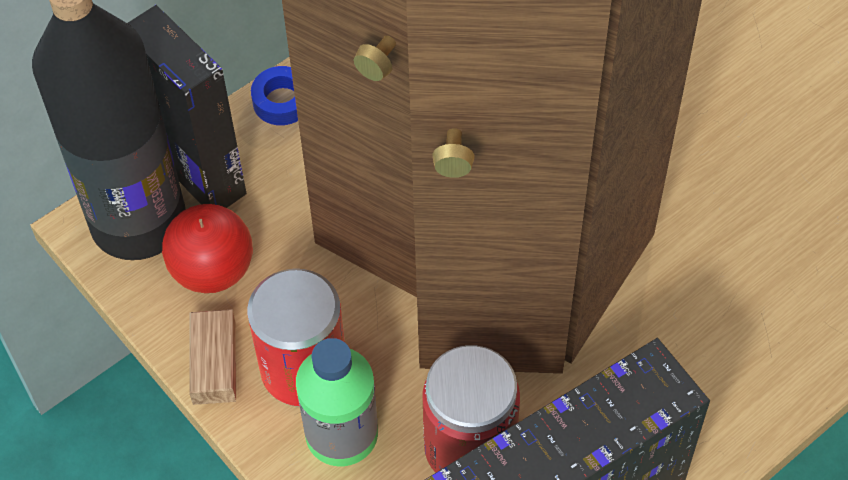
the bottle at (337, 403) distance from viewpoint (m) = 1.23
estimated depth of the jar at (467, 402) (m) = 1.22
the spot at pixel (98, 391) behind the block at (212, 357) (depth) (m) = 1.00
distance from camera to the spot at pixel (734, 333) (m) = 1.38
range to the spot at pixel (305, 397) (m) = 1.24
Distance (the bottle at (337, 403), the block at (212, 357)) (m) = 0.16
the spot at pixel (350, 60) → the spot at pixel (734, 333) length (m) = 0.44
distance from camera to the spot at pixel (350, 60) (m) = 1.16
